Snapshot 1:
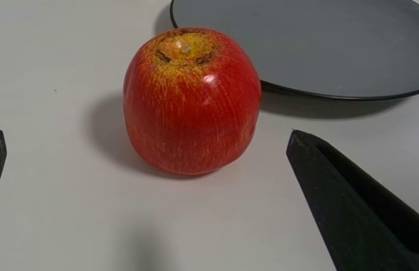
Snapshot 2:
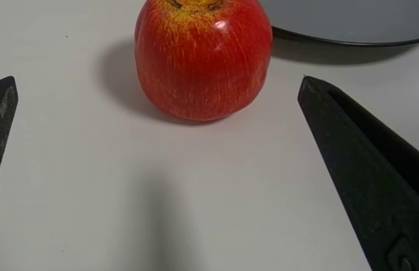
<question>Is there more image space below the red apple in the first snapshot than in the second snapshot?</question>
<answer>No.</answer>
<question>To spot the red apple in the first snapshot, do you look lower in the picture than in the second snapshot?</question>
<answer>Yes.</answer>
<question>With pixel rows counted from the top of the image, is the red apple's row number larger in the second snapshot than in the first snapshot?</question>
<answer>No.</answer>
